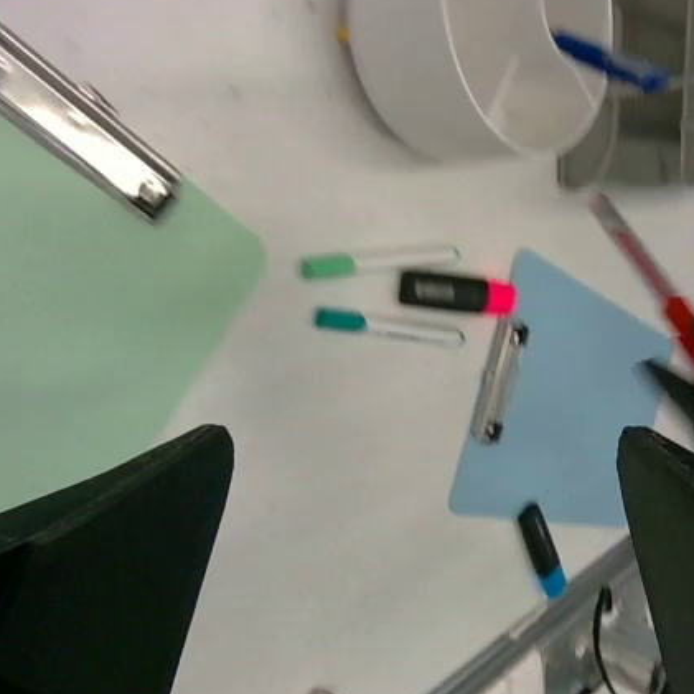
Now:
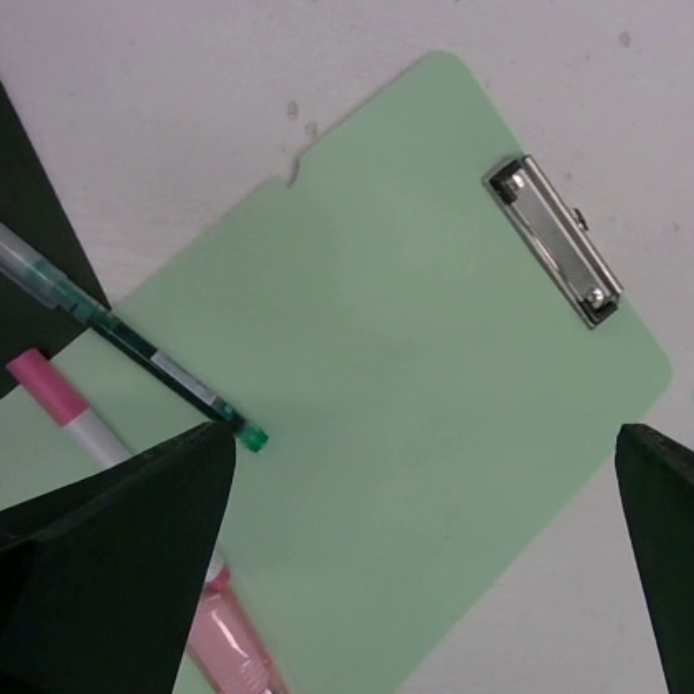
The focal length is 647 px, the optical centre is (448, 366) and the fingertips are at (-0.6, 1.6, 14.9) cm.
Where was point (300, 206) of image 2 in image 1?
out of view
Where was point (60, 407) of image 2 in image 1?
out of view
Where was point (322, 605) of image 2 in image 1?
out of view
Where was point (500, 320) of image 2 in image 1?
[27, 234]
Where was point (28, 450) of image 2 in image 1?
out of view
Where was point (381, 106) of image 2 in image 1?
out of view
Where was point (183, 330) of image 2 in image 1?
out of view
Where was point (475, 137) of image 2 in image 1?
out of view
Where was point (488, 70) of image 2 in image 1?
out of view
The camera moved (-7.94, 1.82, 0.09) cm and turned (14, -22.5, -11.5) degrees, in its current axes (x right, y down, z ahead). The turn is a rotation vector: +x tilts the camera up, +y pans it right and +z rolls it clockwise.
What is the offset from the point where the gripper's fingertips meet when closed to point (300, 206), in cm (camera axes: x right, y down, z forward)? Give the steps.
Match in image 1: out of view, so can't triangulate
Depth ≈ 28.3 cm
Right of the camera = (x - centre x) * depth / focal length = (300 - 448) * 28.3 / 647 = -6.5 cm
Down from the camera = (y - centre y) * depth / focal length = (206 - 366) * 28.3 / 647 = -7.0 cm
From the fingertips = (right, down, depth) - fingertips = (-6.5, -7.0, 28.3) - (-0.6, 1.6, 14.9) = (-5.9, -8.6, 13.4) cm
Would the fingertips close on that exact spot? no
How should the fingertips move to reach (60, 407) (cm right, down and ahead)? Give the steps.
Match in image 1: out of view, so can't triangulate
Depth ≈ 24.5 cm
Right of the camera ≈ -14.9 cm
Down from the camera ≈ 1.6 cm
From the fingertips = (right, down, depth) - fingertips = (-14.9, 1.6, 24.5) - (-0.6, 1.6, 14.9) = (-14.3, 0.0, 9.6) cm
Would the fingertips close on that exact spot? no
